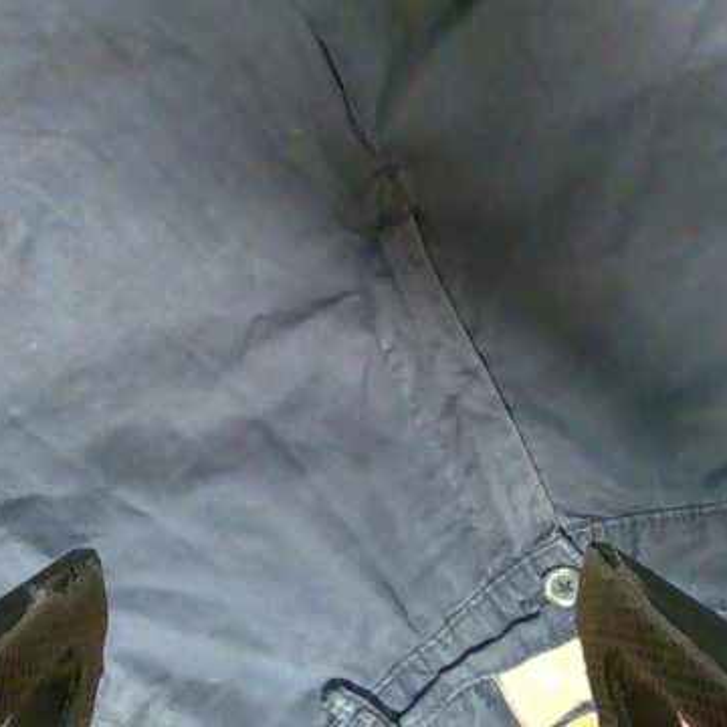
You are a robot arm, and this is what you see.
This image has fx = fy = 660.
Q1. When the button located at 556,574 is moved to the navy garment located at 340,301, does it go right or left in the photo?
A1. left

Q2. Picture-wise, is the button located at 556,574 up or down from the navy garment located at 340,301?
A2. down

